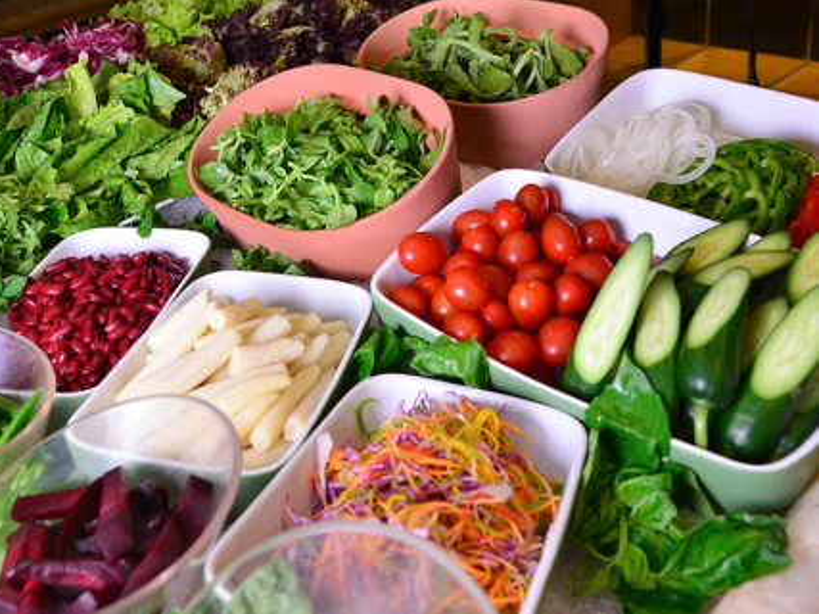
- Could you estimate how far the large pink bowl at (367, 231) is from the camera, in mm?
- That's 1154 mm.
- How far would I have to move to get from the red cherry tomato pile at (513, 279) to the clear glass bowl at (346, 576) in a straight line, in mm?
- 347 mm or so.
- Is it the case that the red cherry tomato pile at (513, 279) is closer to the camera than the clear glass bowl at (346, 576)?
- No
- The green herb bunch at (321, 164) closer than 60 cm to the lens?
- No
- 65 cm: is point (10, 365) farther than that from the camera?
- Yes
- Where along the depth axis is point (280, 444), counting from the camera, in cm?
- It's 98.0 cm away.
